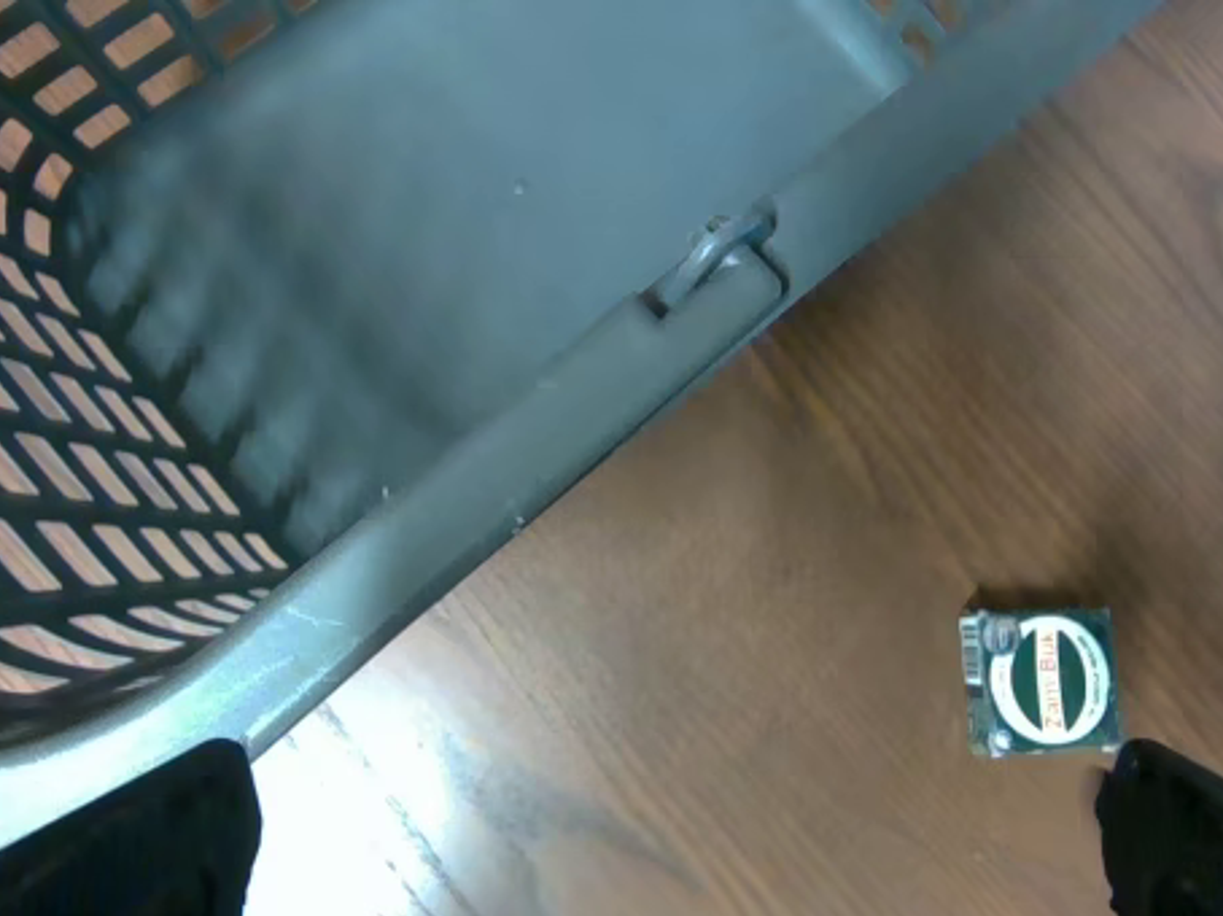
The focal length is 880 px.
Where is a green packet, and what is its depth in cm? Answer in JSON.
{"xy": [1038, 656], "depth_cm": 38.5}
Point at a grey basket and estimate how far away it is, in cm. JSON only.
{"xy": [278, 268], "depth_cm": 39.5}
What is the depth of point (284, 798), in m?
0.37
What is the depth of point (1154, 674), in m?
0.41
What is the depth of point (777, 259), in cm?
18.4
